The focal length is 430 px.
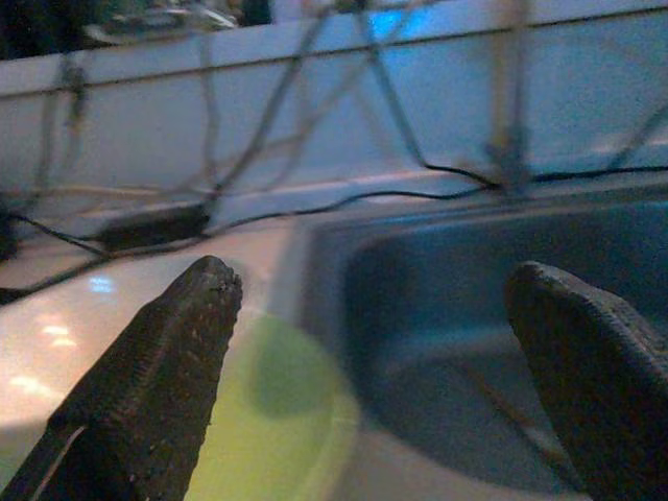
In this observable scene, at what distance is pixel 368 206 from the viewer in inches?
22.66

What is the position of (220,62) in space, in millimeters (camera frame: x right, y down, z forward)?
(-140, -225, 497)

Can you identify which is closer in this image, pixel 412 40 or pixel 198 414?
pixel 198 414

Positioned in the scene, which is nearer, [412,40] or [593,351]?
[593,351]

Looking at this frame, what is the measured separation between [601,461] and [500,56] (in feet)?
1.753

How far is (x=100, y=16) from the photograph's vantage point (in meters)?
0.527

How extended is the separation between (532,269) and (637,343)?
33 millimetres

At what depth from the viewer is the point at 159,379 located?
0.064 m

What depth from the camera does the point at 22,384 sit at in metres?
0.222

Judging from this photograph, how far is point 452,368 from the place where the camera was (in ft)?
1.717

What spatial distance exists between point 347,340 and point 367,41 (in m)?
0.355

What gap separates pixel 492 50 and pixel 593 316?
51.6cm

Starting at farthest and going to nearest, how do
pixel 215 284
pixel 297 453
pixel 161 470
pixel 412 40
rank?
pixel 412 40
pixel 297 453
pixel 215 284
pixel 161 470

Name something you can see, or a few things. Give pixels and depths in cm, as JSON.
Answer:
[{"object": "green plate", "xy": [271, 419], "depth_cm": 23.1}]

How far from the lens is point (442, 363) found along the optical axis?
53.2 cm

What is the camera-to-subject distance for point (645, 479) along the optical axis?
0.060m

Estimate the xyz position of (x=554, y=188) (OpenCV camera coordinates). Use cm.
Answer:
(28.7, -8.5, 56.0)

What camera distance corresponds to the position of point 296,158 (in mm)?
558
